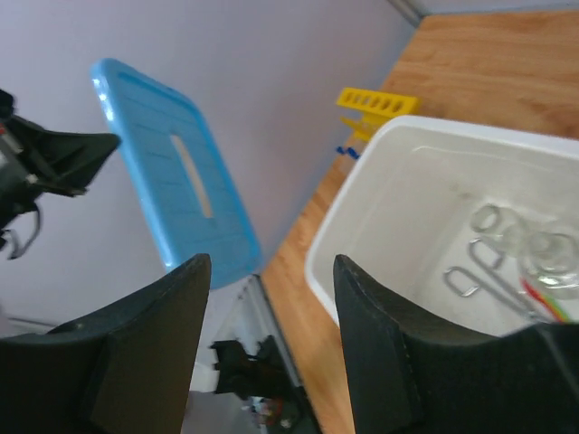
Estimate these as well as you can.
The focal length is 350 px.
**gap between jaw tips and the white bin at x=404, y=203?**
36.1 centimeters

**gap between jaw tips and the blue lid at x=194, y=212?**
31.8 centimeters

